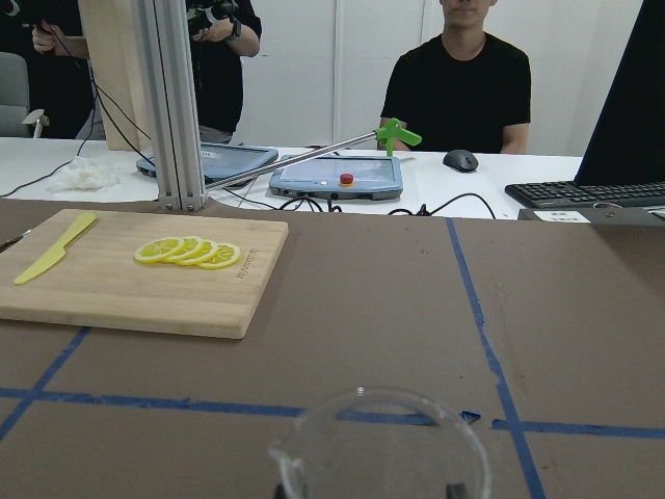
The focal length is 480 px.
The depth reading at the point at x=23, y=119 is 232.5 cm.
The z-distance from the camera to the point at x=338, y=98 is 252.3 cm.
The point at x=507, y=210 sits 101.7 cm from the camera.
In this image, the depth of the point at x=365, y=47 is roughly 240.3 cm.
